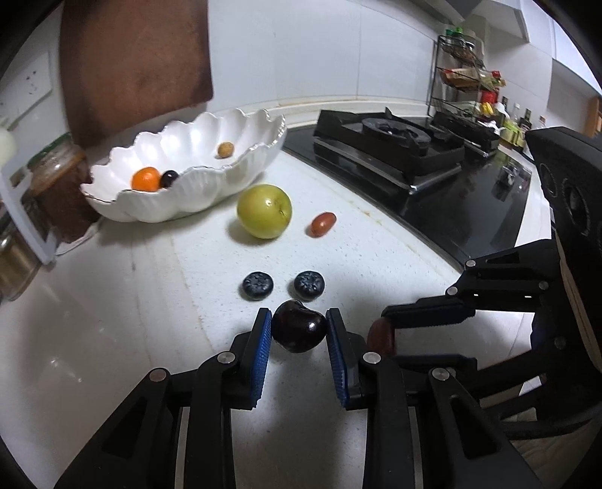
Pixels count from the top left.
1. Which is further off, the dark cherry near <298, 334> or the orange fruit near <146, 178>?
It's the orange fruit.
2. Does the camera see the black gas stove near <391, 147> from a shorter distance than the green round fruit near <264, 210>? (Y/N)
N
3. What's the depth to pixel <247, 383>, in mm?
69 millimeters.
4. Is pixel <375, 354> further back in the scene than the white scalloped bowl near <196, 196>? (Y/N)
N
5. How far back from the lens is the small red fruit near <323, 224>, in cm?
I'd say 21 centimeters.
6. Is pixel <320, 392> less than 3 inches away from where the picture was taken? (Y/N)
N
